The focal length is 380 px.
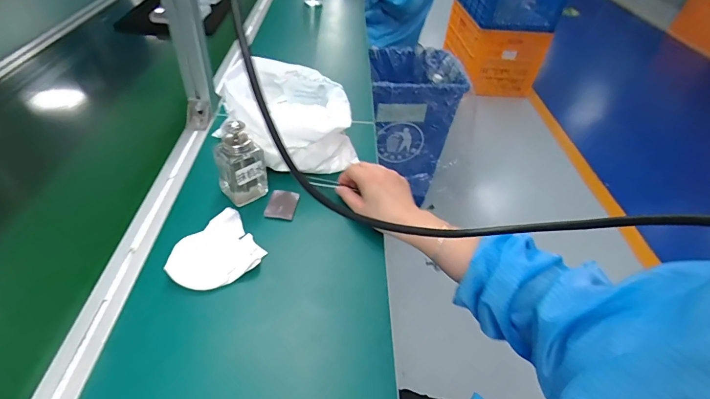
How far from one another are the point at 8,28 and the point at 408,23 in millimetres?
1462

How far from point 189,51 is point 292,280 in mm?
402

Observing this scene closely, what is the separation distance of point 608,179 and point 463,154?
101.4 centimetres

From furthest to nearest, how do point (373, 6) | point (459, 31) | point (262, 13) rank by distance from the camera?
point (459, 31)
point (373, 6)
point (262, 13)

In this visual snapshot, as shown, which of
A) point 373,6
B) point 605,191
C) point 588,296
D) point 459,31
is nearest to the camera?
point 588,296

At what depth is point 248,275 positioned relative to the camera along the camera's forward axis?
1.528 ft

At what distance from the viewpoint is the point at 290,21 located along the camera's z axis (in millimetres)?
1398

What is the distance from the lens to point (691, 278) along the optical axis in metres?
0.279

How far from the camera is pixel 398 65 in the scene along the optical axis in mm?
1364

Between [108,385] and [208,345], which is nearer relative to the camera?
[108,385]

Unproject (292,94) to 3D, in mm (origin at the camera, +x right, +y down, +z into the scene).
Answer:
(-107, -180, 651)

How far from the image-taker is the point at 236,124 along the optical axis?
486 millimetres

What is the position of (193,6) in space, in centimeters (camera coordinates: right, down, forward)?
(-23.8, -28.5, 56.4)

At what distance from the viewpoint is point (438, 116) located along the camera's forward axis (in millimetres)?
1257

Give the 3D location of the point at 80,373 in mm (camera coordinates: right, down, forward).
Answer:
(-266, 168, 369)

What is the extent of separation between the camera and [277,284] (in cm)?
46.5

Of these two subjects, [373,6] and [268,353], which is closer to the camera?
[268,353]

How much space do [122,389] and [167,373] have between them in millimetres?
41

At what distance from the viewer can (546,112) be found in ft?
7.219

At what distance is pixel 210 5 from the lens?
1050 mm

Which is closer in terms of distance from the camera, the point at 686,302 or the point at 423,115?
the point at 686,302

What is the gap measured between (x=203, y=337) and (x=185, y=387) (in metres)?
0.052

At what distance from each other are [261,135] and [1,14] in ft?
4.995
